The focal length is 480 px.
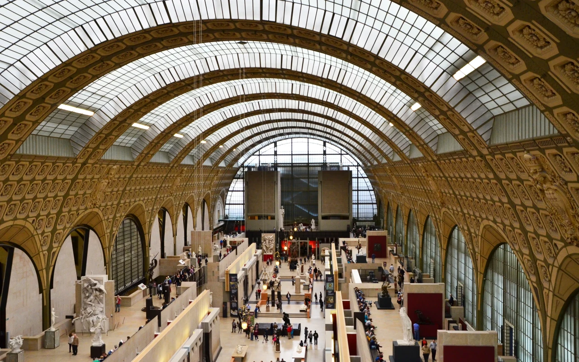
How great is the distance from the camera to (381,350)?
69.4 feet

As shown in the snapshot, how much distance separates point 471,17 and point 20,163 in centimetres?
2104

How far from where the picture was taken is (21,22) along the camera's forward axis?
17656 millimetres

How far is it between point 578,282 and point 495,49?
8909 millimetres

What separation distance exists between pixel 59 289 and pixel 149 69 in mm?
15938

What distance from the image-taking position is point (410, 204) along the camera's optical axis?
1806 inches

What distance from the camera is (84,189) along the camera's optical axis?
31.9 meters

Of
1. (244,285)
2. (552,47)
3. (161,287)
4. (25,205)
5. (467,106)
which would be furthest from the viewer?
(244,285)

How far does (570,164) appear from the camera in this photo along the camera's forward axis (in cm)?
1344

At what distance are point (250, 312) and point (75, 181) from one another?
16553 millimetres

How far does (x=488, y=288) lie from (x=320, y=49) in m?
16.2

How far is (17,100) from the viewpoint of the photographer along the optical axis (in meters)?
19.8

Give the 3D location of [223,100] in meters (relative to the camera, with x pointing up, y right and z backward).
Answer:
(6.03, -4.94, -36.09)

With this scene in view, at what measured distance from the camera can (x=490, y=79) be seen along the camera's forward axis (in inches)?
648

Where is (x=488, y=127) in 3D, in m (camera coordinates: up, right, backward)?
(2.02, 7.59, -18.31)

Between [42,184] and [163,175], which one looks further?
[163,175]

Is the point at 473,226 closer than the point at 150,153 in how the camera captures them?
Yes

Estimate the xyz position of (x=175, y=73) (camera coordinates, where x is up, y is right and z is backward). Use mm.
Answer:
(6276, -6646, -28078)

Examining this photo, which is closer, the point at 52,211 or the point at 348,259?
the point at 52,211

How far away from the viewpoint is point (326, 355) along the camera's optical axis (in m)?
28.1

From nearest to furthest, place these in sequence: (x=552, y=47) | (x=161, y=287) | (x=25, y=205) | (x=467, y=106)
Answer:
(x=552, y=47)
(x=467, y=106)
(x=25, y=205)
(x=161, y=287)

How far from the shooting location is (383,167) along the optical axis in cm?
4956

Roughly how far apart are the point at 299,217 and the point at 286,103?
114ft
